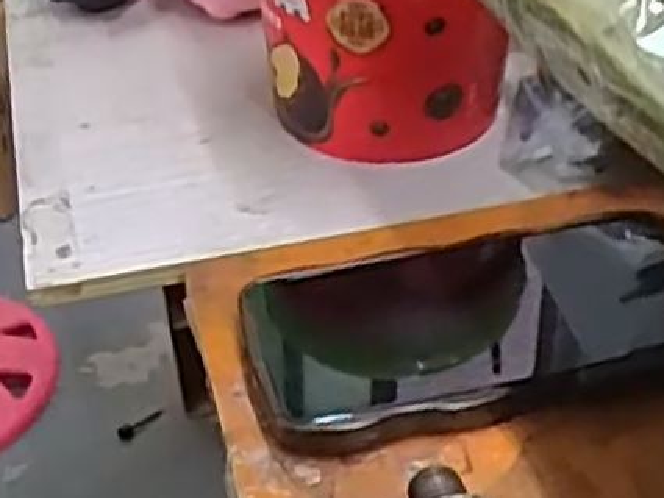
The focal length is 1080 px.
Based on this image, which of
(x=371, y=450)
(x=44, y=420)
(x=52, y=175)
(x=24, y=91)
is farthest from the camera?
(x=44, y=420)

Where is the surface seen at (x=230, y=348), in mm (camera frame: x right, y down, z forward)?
(-39, 36, 397)

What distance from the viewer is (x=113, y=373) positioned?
4.544 feet

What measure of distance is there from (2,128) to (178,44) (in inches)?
40.69

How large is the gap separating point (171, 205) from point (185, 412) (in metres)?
0.874

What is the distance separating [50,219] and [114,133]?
7.1 centimetres

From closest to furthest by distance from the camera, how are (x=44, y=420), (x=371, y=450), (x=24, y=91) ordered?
(x=371, y=450) < (x=24, y=91) < (x=44, y=420)

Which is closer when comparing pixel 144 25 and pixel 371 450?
pixel 371 450

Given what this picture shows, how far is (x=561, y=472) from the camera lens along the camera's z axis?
14.09 inches

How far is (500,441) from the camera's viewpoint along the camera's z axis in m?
0.365

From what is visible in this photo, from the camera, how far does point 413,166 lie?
49.0 centimetres

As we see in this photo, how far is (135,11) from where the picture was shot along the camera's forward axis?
0.609 meters

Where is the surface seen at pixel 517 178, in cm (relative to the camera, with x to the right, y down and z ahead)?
(7.9, -3.2, 49.0)

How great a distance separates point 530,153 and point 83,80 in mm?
236

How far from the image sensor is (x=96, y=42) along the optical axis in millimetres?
599

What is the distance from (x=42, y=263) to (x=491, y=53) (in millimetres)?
210

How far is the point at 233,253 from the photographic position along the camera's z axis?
446 millimetres

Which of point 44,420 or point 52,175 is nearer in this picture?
point 52,175

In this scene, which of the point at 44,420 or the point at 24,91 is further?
the point at 44,420

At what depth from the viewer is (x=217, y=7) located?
64.6 cm

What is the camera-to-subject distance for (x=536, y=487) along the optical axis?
1.162 feet

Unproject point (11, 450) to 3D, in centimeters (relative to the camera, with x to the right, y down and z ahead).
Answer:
(-38.8, 24.3, 128.1)

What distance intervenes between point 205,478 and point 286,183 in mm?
826
